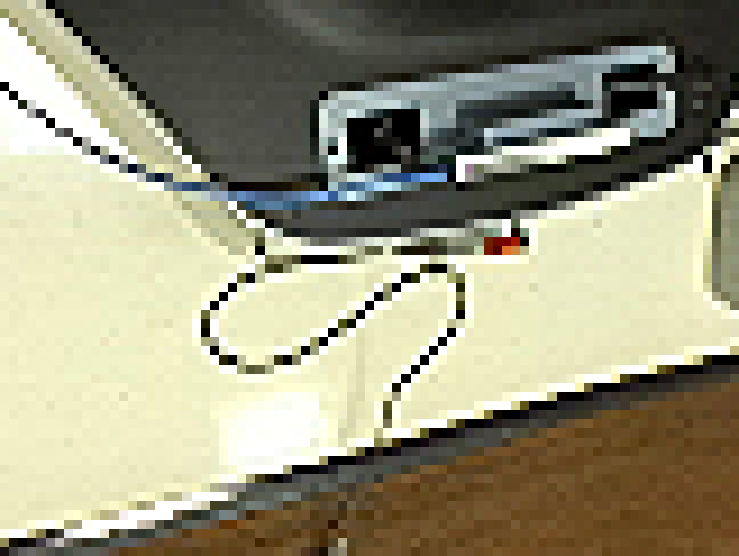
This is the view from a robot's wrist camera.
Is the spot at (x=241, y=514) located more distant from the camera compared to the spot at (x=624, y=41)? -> yes
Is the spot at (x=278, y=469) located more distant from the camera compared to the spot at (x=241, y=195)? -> yes
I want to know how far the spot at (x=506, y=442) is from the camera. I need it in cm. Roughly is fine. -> About 101 cm.
